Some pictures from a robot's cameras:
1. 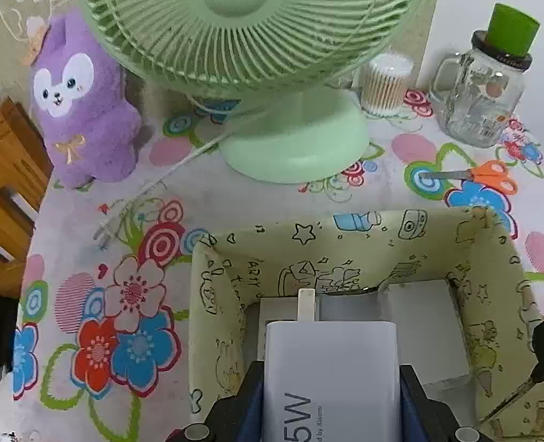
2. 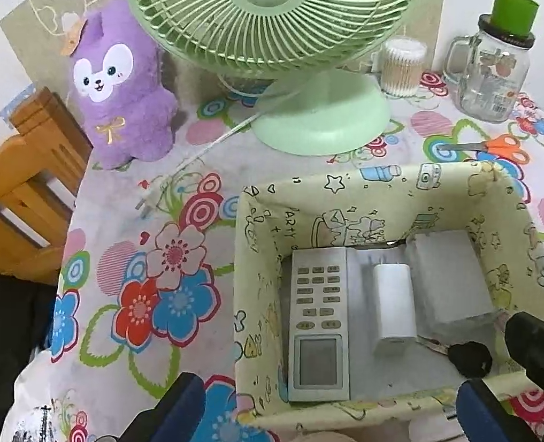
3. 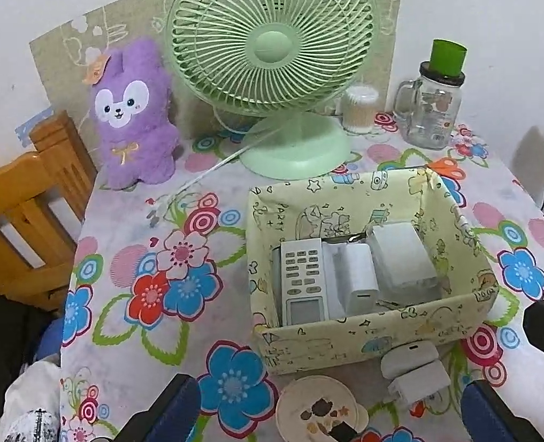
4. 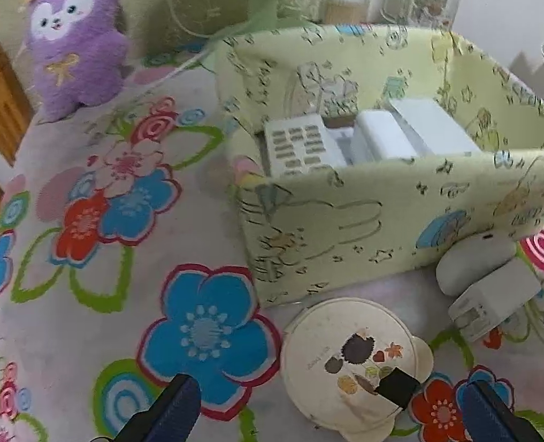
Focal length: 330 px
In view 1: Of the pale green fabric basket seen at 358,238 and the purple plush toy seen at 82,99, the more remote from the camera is the purple plush toy.
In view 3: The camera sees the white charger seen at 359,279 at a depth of 0.285 meters.
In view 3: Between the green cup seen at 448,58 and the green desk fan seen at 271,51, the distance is 0.277 meters.
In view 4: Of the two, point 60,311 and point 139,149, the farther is point 139,149.
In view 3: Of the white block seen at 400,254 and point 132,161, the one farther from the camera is point 132,161.
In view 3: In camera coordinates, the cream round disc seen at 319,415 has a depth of 0.243 meters.
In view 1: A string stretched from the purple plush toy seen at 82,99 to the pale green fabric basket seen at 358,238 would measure 0.312 meters.
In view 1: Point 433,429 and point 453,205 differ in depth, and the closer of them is point 433,429.
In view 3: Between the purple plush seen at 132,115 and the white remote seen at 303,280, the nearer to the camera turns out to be the white remote.
